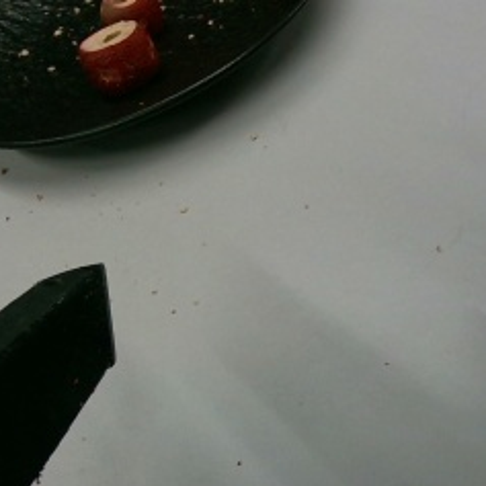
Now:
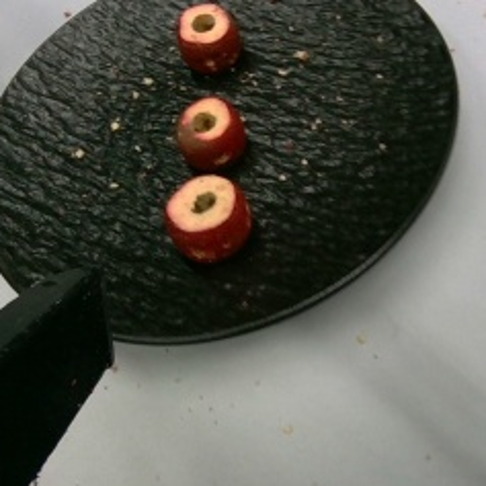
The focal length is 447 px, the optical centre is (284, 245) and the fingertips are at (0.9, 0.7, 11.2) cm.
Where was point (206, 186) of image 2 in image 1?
[114, 27]
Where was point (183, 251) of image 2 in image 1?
[94, 78]
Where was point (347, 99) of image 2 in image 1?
out of view
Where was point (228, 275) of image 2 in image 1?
[135, 97]
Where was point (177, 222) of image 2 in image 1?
[86, 49]
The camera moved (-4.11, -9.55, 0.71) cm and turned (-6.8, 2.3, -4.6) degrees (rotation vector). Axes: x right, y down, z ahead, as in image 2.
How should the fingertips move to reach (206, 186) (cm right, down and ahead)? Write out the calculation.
Same point in image 1: (114, 27)
Lens distortion: small
With the camera's turn undone = (114, 27) rotated by (6.8, -2.3, 4.6) degrees = (102, -63)
Parallax in y = -63 - 186 = -249 px
Pixels from centre = -63 - 245 = -308 px
Depth = (focal length * move down - pixels from centre * move ahead) / parallax = (447 * (-9.55) - (-308) * 0.71) / (-249) = (-4268.85 - (-218.68)) / (-249) = -4050.17 / (-249) = 16.3 cm
Right of the camera = (x - centre x) * depth / focal length = (206 - 284) * 16.3 / 447 = -2.8 cm
Down from the camera = (y - centre y) * depth / focal length = (186 - 245) * 16.3 / 447 = -2.2 cm
Offset = (right, down, depth) - fingertips = (-2.8, -2.2, 16.3) - (0.9, 0.7, 11.2) = (-3.7, -2.9, 5.1) cm
Between the fingers? no
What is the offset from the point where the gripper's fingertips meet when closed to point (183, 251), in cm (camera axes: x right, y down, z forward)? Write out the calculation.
Same point in image 1: (94, 78)
Lens distortion: small
With the camera's turn undone = (94, 78) rotated by (6.8, -2.3, 4.6) degrees = (78, -6)
Parallax in y = -6 - 251 = -257 px
Pixels from centre = -6 - 245 = -251 px
Depth = (focal length * move down - pixels from centre * move ahead) / parallax = (447 * (-9.55) - (-251) * 0.71) / (-257) = (-4268.85 - (-178.21)) / (-257) = -4090.64 / (-257) = 15.9 cm
Right of the camera = (x - centre x) * depth / focal length = (183 - 284) * 15.9 / 447 = -3.6 cm
Down from the camera = (y - centre y) * depth / focal length = (251 - 245) * 15.9 / 447 = 0.2 cm
Offset = (right, down, depth) - fingertips = (-3.6, 0.2, 15.9) - (0.9, 0.7, 11.2) = (-4.5, -0.5, 4.7) cm
Between the fingers? no
